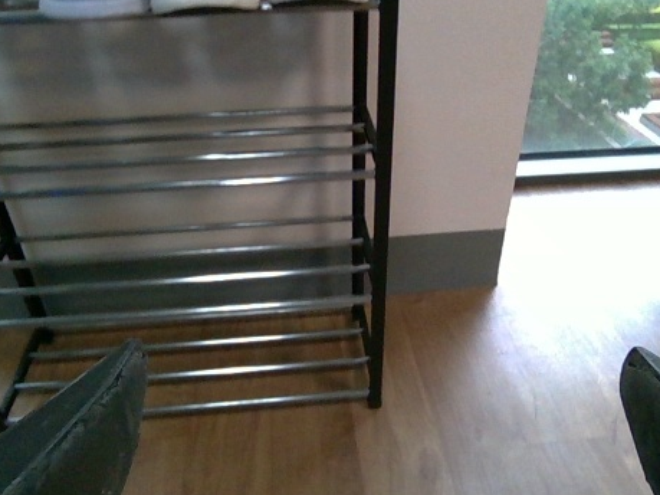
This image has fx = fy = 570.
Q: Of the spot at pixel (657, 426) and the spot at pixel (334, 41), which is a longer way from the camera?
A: The spot at pixel (334, 41)
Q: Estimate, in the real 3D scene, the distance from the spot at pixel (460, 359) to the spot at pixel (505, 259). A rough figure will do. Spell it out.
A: Ten inches
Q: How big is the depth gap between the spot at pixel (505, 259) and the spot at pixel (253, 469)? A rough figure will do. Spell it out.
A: Thirteen inches
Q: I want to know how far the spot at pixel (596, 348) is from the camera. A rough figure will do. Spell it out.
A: Thirty-two inches
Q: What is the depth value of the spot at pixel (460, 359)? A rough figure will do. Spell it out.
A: Thirty-two inches
